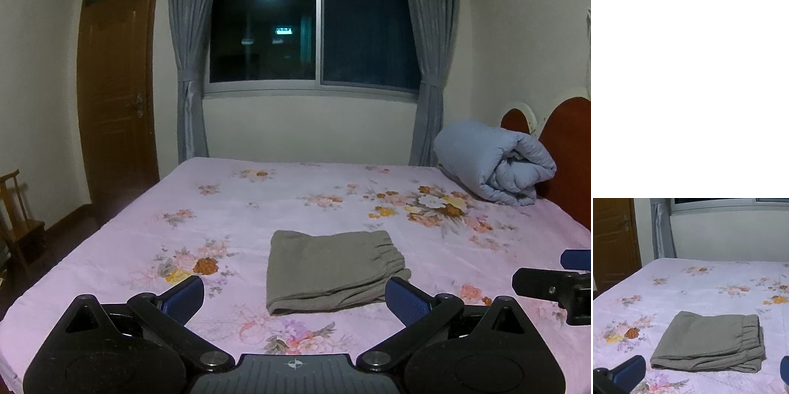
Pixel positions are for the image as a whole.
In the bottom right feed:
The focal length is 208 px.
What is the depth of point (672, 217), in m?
1.872
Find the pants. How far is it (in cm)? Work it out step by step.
Position in the image: (710, 342)
Opposite edges: (659, 340), (764, 345)
Span in pixels = sqrt((764 - 659)^2 + (345 - 340)^2) = 105 px
Actual span: about 29.7 cm
Depth = focal length * actual span / span in pixels = 208 * 29.7 / 105 = 58.8 cm
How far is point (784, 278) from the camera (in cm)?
106.8
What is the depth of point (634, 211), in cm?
190.1
